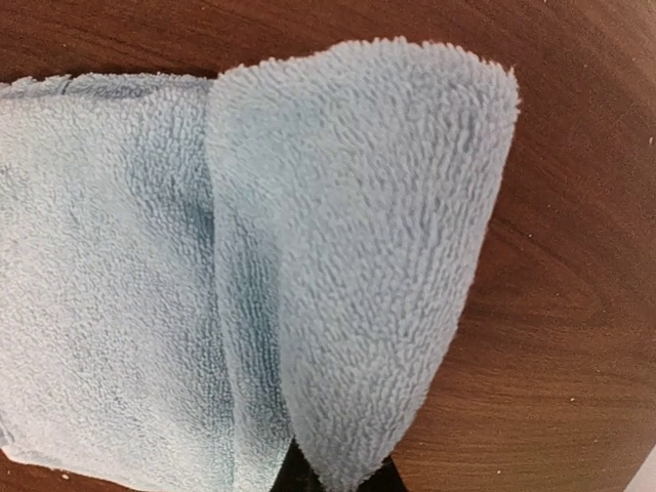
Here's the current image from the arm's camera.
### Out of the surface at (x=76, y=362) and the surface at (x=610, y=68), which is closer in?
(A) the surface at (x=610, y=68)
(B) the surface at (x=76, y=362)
B

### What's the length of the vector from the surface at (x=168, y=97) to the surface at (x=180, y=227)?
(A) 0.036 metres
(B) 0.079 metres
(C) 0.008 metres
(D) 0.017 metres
A

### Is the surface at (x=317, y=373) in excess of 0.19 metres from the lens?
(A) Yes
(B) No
B

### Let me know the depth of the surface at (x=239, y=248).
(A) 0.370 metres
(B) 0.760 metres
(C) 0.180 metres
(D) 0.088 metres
D

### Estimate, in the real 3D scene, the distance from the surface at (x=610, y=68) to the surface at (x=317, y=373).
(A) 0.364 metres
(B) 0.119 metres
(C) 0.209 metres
C

